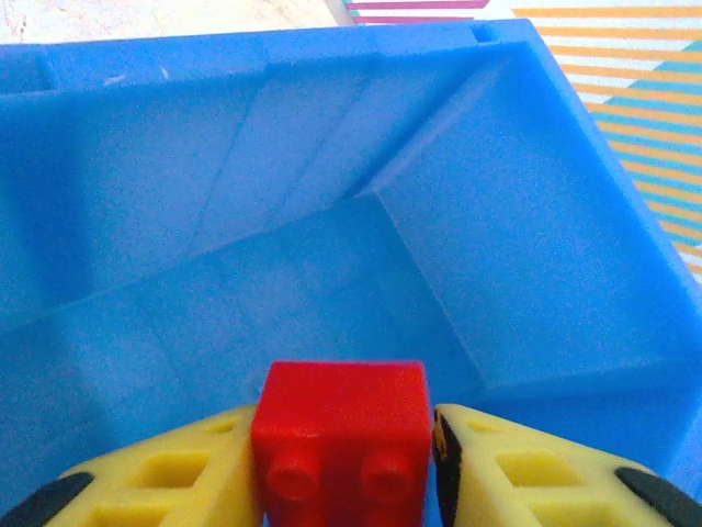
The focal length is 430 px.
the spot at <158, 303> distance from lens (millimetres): 171
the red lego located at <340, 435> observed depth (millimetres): 72
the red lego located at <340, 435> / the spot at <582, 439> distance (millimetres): 110
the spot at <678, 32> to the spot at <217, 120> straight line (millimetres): 216
